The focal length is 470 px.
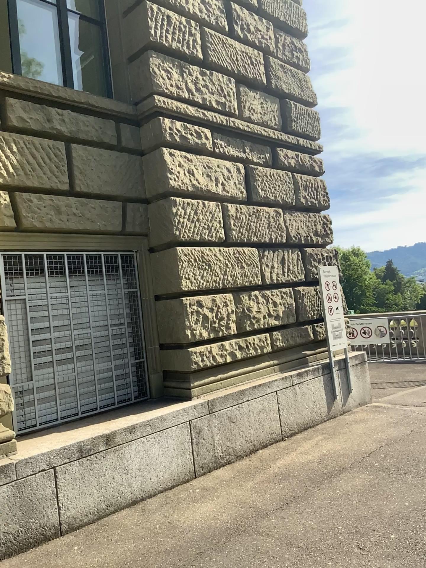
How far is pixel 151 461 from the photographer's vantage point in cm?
400

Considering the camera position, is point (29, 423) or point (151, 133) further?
point (151, 133)

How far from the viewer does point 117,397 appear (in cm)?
471

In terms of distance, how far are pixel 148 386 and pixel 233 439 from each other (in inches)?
39.9

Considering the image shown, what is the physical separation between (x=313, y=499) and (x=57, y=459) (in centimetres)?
191

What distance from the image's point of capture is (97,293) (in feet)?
15.3

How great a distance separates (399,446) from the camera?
455cm

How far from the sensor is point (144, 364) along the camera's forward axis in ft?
16.2

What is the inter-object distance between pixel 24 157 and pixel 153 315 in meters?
1.91

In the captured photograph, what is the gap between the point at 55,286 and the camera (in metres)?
4.35

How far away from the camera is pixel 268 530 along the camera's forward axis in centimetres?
316

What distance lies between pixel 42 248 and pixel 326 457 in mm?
3219

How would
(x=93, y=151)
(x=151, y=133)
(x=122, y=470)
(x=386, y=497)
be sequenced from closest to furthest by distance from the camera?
(x=386, y=497)
(x=122, y=470)
(x=93, y=151)
(x=151, y=133)

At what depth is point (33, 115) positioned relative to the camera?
4.15 meters

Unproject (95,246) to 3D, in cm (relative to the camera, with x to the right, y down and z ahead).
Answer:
(-112, -30, 455)

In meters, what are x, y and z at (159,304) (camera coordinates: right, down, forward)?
(-0.53, 0.27, 4.84)

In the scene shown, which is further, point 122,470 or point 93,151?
point 93,151

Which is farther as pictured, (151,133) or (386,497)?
(151,133)

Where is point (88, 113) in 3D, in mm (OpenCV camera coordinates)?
(-1172, -1565, 4504)

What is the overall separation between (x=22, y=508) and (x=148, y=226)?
2.72m

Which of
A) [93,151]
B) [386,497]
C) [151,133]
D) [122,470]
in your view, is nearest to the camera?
[386,497]

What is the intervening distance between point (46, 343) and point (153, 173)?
1975mm

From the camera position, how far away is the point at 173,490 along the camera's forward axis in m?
3.99
